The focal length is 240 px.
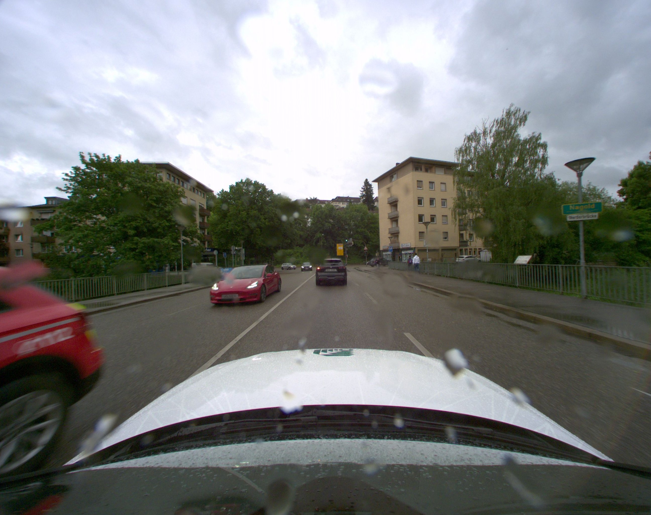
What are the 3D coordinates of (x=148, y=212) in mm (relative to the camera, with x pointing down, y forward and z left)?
(-4643, 26202, 19560)

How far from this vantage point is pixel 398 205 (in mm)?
44247

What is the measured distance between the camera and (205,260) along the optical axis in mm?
43802

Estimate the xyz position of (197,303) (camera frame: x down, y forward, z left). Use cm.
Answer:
(178, 920, 500)

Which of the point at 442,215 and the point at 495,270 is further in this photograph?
the point at 442,215

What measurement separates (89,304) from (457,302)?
8.82 meters

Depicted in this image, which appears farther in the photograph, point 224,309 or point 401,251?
point 401,251

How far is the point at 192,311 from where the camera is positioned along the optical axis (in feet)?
25.3

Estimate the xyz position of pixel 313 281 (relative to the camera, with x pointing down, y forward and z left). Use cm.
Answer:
(170, 1634, 111)

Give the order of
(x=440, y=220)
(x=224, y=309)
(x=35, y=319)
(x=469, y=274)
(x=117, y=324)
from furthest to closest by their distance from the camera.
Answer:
(x=440, y=220) > (x=469, y=274) > (x=224, y=309) > (x=117, y=324) > (x=35, y=319)

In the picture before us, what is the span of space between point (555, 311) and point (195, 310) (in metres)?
10.1

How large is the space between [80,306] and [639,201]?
76.2 meters

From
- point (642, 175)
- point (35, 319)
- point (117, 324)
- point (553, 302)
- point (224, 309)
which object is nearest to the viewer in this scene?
point (35, 319)

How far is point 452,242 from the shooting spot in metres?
42.7

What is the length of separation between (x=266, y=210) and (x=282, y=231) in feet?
14.4

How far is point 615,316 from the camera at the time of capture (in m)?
5.35

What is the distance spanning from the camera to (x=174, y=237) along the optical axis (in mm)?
27153

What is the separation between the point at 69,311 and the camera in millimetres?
2128

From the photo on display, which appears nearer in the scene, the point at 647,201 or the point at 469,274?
the point at 469,274

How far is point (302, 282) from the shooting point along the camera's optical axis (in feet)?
53.9

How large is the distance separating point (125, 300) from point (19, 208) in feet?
255

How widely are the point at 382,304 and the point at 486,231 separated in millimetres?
27657

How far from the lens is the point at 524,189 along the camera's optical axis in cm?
2533
